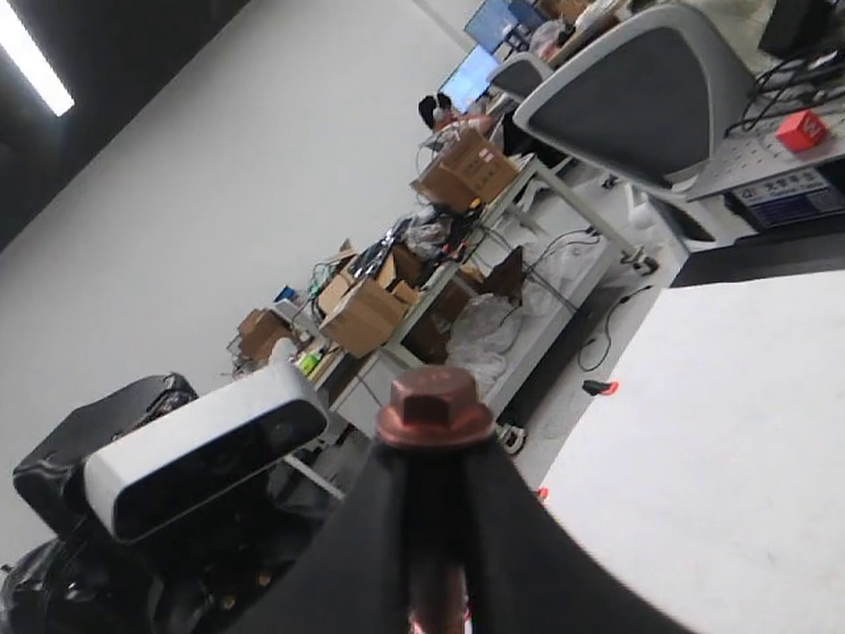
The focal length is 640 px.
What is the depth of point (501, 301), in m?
2.758
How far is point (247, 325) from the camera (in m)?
3.543
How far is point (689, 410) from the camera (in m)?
0.651
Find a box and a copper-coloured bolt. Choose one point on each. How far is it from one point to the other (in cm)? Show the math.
Box: pixel (362, 322), depth ≈ 225.1 cm
Copper-coloured bolt: pixel (436, 410), depth ≈ 10.2 cm
Gap across the image ≈ 24.9 cm
Depth gap = 225.1 - 10.2 = 214.9 cm
Total distance = √(gap across the image² + depth gap²) = √(24.9² + 214.9²) = 216.3 cm
